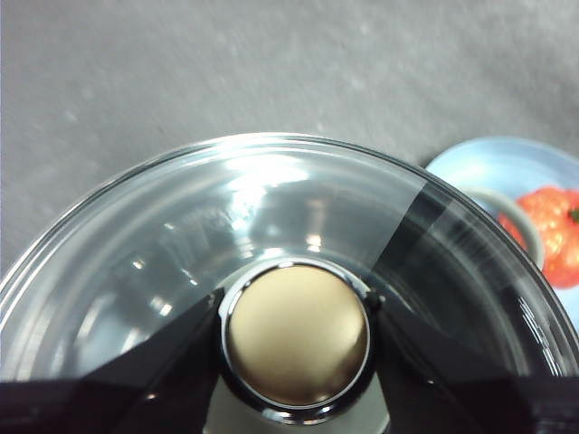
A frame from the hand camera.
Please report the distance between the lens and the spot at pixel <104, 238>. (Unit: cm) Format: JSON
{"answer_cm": 16.9}
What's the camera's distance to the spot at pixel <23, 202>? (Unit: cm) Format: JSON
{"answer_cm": 35.6}
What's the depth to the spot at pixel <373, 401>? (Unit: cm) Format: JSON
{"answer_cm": 12.7}
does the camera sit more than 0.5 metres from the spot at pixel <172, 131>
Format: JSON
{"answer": false}
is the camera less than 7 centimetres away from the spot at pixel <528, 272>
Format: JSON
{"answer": false}
